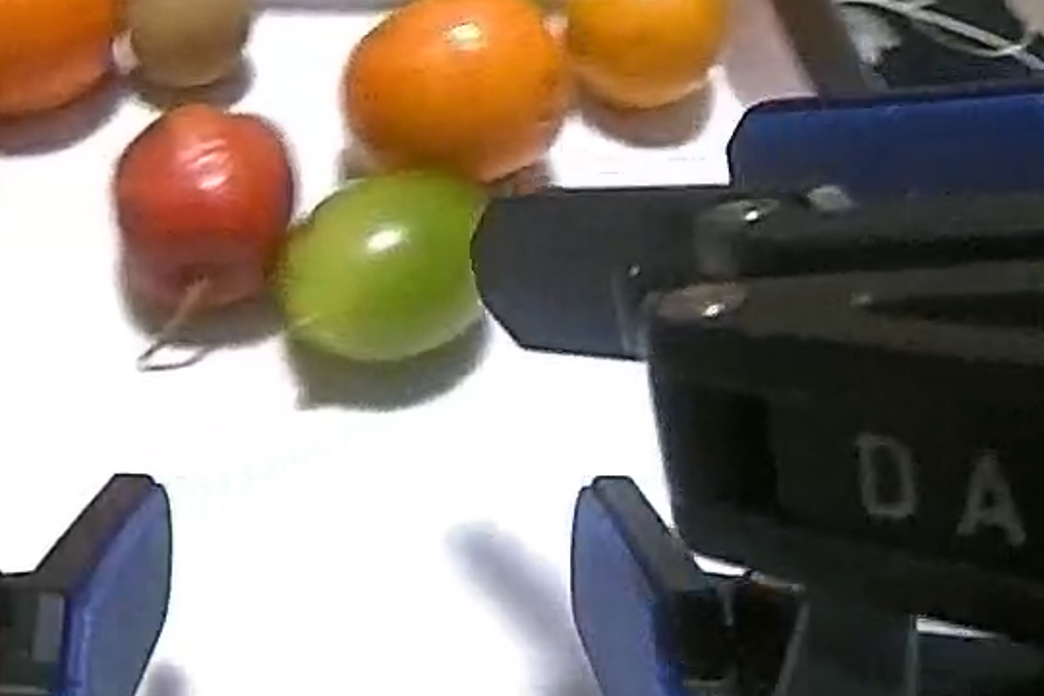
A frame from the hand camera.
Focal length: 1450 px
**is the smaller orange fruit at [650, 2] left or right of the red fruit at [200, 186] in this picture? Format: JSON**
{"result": "right"}

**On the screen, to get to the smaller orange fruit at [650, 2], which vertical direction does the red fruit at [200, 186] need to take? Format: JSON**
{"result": "up"}

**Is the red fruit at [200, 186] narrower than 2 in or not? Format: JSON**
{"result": true}

